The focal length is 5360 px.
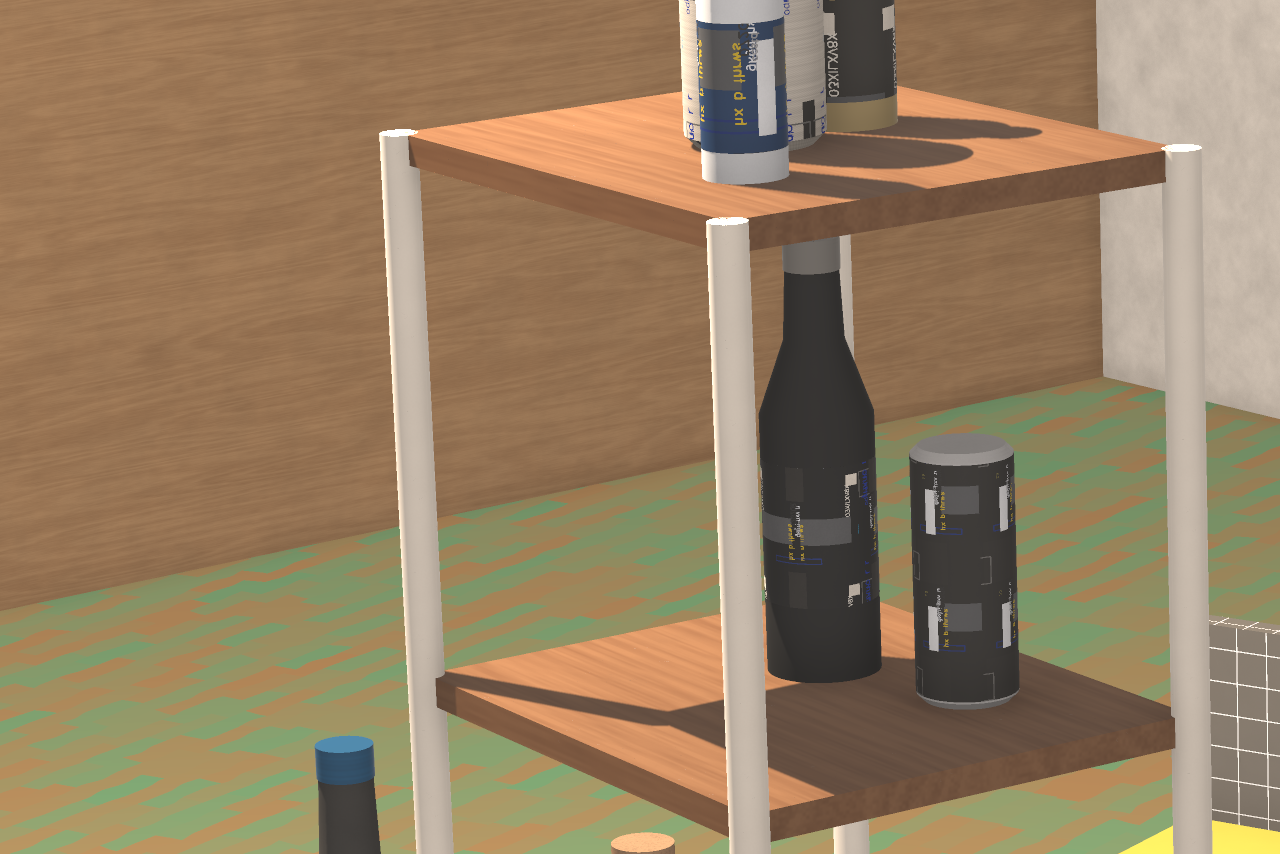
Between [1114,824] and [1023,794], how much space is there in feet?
0.47

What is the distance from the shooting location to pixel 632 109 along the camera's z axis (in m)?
2.81

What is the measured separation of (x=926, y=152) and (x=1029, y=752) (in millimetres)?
301

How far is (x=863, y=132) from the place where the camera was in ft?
8.91

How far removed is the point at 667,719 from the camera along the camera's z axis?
2.73 meters

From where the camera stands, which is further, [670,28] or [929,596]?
[670,28]

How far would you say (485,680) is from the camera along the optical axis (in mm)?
2818

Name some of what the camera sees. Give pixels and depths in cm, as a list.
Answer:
- bottle (818, 486): 276.3 cm

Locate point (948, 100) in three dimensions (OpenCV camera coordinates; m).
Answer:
(0.161, -0.170, 2.795)

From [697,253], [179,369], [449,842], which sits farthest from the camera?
[697,253]

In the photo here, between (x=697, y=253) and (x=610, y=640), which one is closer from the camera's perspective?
(x=610, y=640)

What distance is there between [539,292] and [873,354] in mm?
575

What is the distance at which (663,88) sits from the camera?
706.2 centimetres

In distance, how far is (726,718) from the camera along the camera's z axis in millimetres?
2558

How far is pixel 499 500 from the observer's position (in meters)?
7.02

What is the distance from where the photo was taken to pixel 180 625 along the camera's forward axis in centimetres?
650.0

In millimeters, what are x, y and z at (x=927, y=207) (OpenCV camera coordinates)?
(138, -105, 2565)

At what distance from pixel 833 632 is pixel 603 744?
0.15 metres
